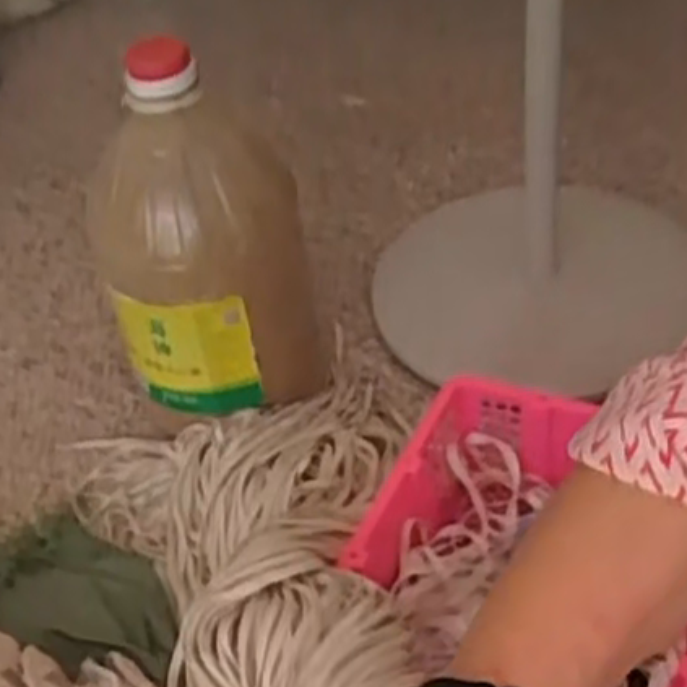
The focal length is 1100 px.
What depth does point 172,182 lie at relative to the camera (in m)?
1.017

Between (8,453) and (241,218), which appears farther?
(8,453)

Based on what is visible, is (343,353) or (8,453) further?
(343,353)

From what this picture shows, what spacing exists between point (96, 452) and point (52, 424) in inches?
2.86

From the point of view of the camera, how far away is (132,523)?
44.86 inches

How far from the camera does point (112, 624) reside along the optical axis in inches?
39.54

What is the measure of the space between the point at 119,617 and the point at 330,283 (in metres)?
0.621

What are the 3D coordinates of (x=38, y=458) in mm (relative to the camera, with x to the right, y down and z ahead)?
(-348, 131, 1232)

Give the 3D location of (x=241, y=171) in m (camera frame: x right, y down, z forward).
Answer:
(-0.094, -0.157, 1.019)

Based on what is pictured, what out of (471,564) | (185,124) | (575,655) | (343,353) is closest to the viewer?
(575,655)

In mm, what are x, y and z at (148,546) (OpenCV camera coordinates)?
(-201, 209, 1114)

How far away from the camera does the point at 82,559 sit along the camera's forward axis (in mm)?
1098

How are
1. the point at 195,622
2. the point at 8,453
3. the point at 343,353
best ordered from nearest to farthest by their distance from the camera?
the point at 195,622, the point at 8,453, the point at 343,353

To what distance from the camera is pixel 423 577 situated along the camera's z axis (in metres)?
1.044

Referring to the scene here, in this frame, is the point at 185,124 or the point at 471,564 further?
the point at 471,564

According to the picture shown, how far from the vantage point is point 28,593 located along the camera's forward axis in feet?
3.431

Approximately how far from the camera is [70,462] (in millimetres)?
1227

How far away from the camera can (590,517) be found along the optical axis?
14.48 inches

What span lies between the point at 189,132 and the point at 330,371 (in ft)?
1.561

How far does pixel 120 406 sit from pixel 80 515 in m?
0.179

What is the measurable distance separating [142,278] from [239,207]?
0.384 ft

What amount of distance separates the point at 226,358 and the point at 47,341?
1.082 ft

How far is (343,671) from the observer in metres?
0.813
